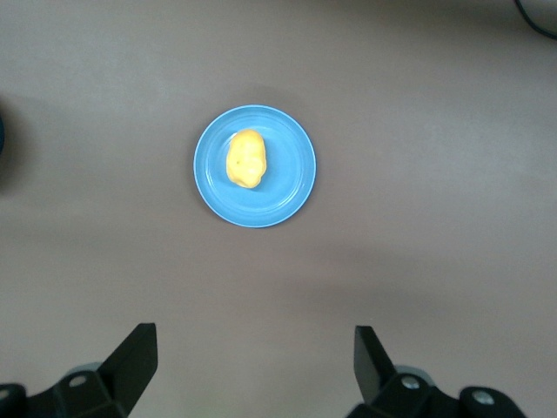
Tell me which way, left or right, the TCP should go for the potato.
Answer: The potato? left.
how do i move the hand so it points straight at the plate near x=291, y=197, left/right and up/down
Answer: You'd go 34mm to the right and 35mm up.
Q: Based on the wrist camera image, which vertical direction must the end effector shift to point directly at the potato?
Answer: Head up to aim at the potato.
